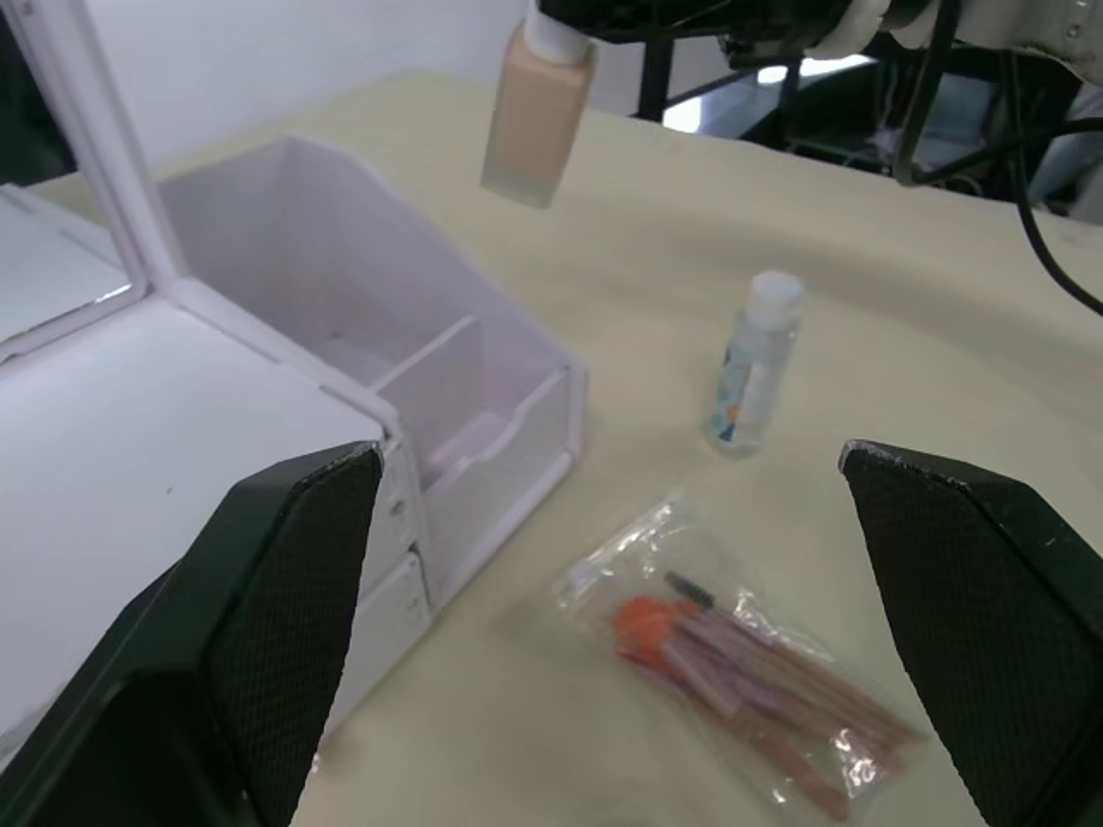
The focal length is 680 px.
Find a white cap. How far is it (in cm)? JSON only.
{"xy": [776, 292], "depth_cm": 31.7}
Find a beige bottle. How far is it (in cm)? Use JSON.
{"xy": [548, 59], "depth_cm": 23.8}
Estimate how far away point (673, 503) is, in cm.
35.4
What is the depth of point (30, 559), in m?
0.18
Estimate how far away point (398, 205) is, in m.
0.32
